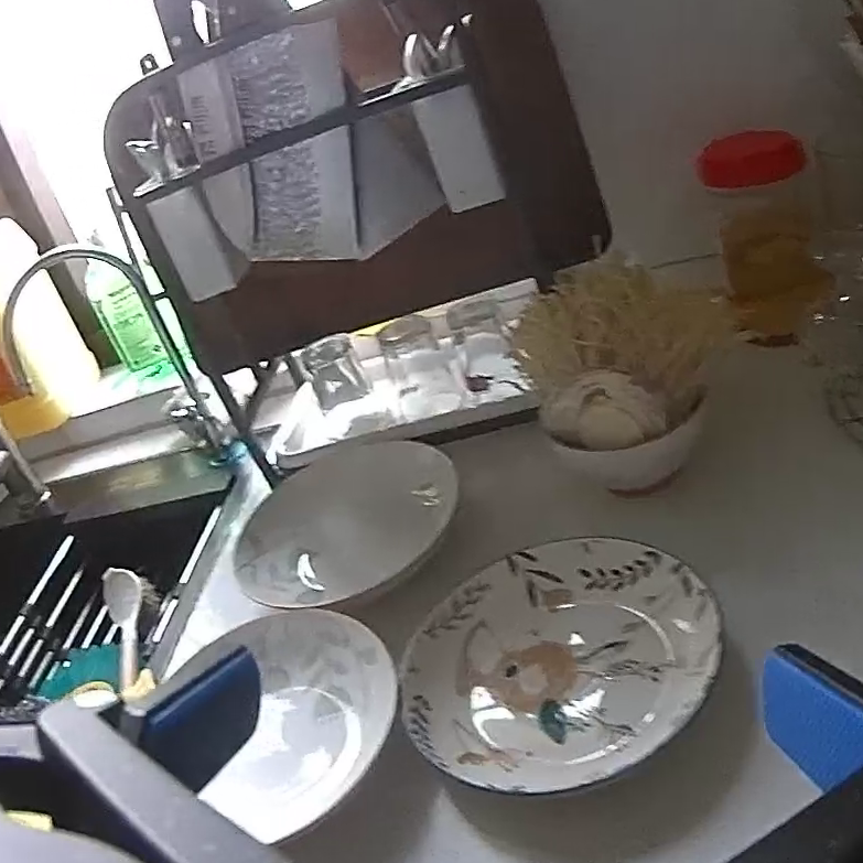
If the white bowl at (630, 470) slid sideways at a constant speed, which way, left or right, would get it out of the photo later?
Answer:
left
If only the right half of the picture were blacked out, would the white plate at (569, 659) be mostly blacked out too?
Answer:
yes
